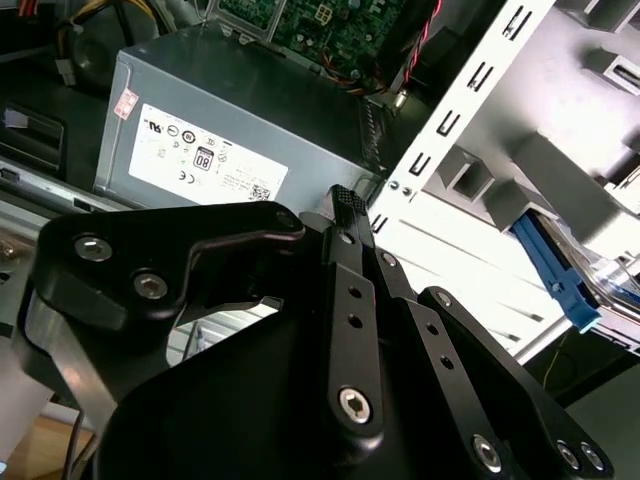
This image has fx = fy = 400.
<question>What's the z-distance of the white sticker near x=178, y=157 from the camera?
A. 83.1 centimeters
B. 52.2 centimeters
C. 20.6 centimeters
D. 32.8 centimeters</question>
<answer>C</answer>
